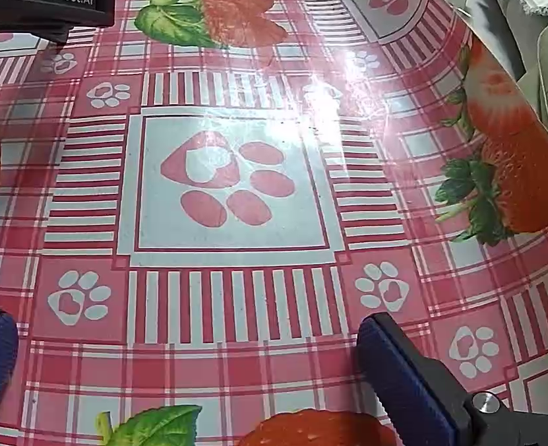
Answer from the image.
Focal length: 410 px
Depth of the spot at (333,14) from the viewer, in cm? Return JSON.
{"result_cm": 23.0}
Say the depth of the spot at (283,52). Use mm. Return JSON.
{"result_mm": 199}
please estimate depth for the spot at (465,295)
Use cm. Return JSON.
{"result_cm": 13.4}
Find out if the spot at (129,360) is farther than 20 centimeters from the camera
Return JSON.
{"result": false}
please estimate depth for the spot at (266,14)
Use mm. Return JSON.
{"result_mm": 220}
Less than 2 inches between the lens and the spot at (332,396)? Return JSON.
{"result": false}
